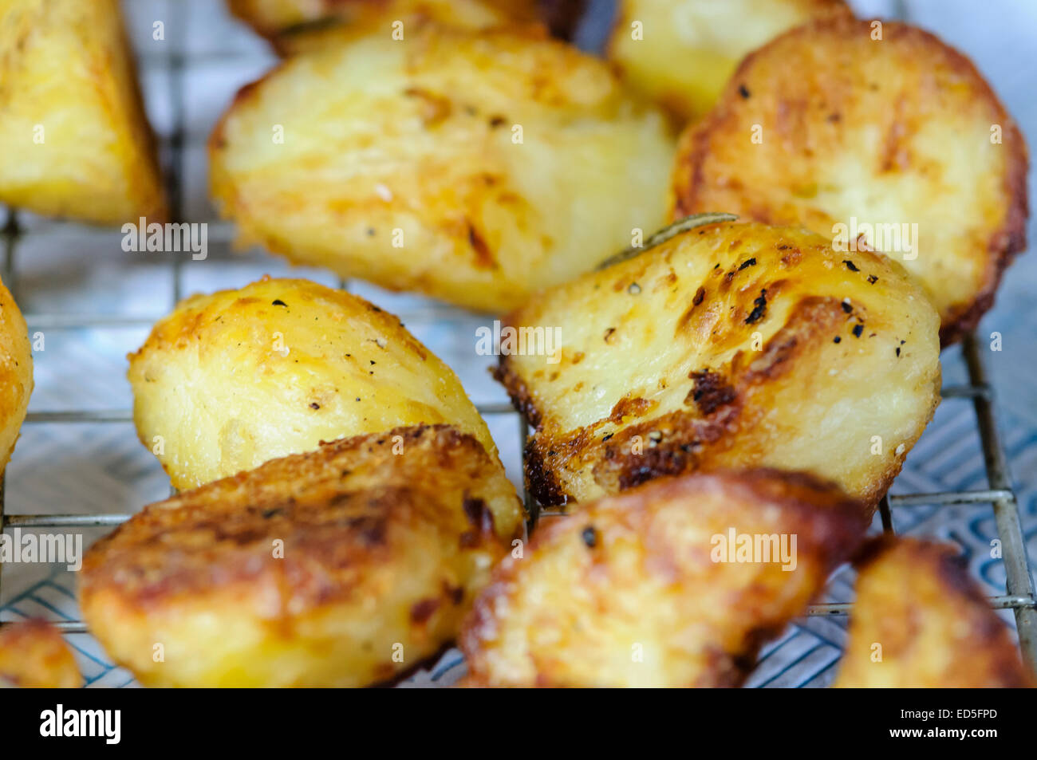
Prompt: depth of the golden brown potato at <444, 163> relative to point <253, 604>, how much more
Measure in cm. Tell me briefly.
Response: It's 6.1 centimeters farther away.

Prompt: For this image, determine the depth of point <382, 222>. Measure in cm. Tell me briefly.
Response: 22.9 centimeters, roughly.

Prompt: Compute the depth of point <443, 493> in camera coordinates. Measure in cm. Tell me briefly.
Response: Looks like 18.0 centimeters.

